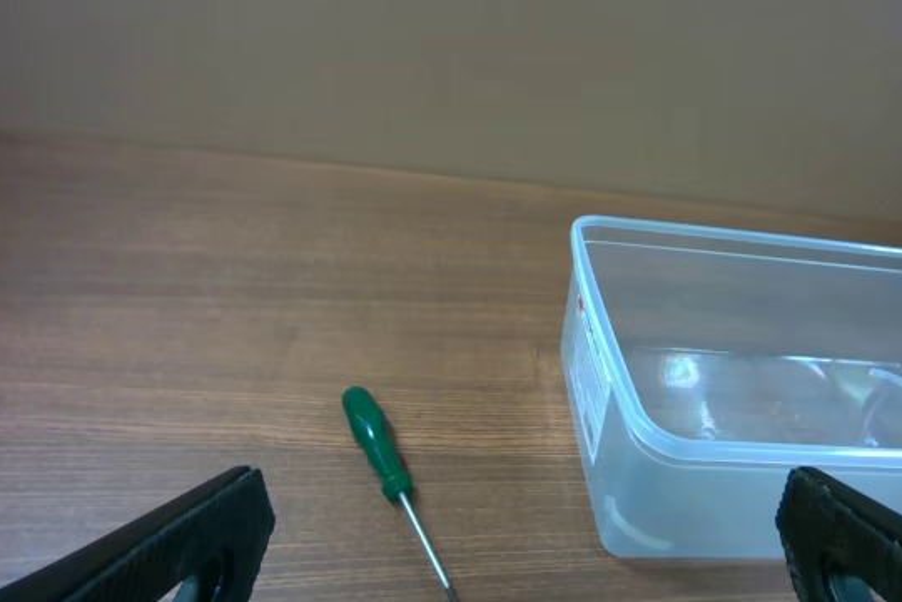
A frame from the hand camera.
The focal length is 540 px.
Moving the container located at (770, 352) which way, left or right, would make it less off-centre in the picture?
Answer:
left
To reach the container located at (770, 352) from the image centre, should the gripper move towards or away from the image's right edge?
Answer:
towards
